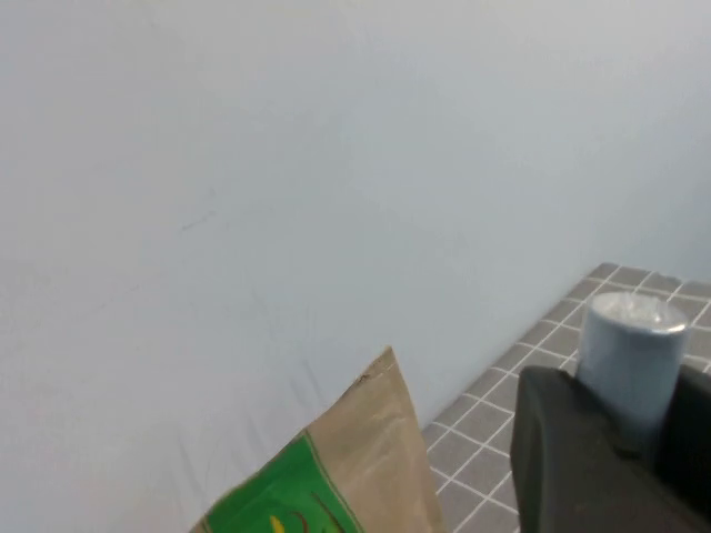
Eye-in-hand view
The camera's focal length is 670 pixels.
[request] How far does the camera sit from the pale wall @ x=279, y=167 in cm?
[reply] around 47.3 cm
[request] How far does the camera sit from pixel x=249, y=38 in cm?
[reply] around 43.8 cm
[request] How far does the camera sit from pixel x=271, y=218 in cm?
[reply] around 47.8 cm
